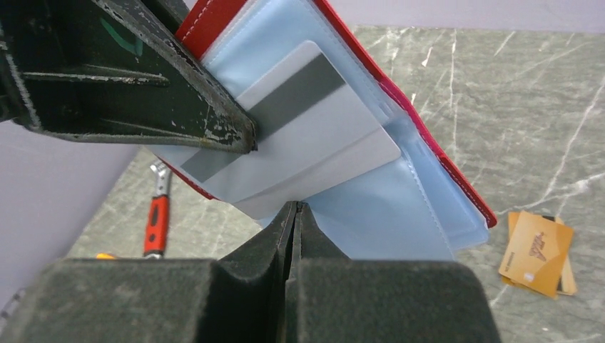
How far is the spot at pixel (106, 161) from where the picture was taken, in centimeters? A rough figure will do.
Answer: It's about 63 centimeters away.
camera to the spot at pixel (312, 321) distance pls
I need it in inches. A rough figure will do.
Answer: Maybe 1 inch.
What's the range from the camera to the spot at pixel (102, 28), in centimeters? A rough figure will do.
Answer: The camera is 11 centimeters from the spot at pixel (102, 28).
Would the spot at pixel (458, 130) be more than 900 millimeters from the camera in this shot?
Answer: no
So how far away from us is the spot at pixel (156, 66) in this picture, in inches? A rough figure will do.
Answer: Depth: 4 inches.
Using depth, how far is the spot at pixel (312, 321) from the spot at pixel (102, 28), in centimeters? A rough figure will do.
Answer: About 12 centimeters.
